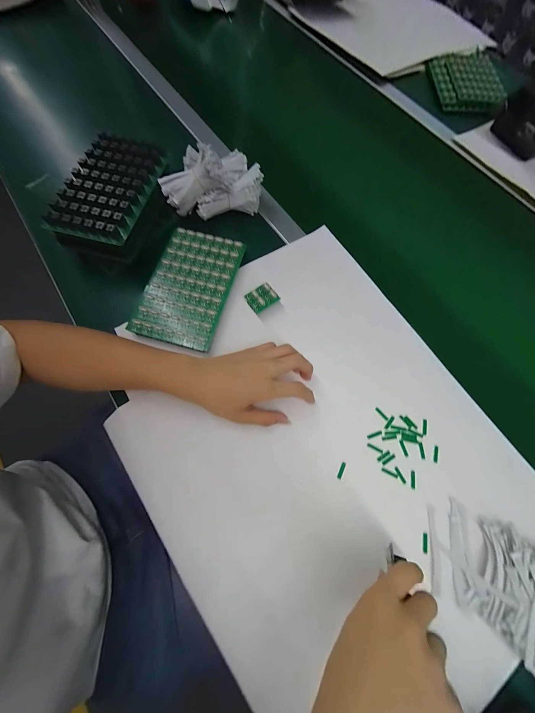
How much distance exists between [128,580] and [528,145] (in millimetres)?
1073

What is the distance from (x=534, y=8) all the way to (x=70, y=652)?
7.959ft

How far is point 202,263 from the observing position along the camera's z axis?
415 millimetres

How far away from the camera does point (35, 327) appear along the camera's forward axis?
33.6cm

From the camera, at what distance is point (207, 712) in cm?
32.3

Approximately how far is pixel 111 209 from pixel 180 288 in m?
0.133

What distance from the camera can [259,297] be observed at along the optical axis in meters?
0.396

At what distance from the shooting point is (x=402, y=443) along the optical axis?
1.143ft

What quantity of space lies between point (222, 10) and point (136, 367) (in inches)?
37.63

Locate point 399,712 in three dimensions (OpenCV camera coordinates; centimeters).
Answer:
(8.7, 23.5, 17.6)

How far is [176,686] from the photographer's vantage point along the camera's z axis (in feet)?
1.145

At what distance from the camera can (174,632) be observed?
15.23 inches

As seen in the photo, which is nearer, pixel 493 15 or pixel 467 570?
pixel 467 570

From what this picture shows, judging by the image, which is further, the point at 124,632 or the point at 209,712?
the point at 124,632

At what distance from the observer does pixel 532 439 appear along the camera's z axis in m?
0.555

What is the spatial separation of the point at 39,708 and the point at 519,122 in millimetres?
1084

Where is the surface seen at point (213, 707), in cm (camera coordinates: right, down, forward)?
(-6.6, 42.6, 32.4)

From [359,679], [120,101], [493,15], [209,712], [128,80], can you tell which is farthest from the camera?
[493,15]

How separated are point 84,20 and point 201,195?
74.1 cm

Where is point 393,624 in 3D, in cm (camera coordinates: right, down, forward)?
(9.9, 21.3, 21.2)

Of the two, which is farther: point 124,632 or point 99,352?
point 124,632

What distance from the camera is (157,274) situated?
0.408 meters

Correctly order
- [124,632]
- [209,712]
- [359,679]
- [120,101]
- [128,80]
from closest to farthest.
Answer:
[359,679], [209,712], [124,632], [128,80], [120,101]
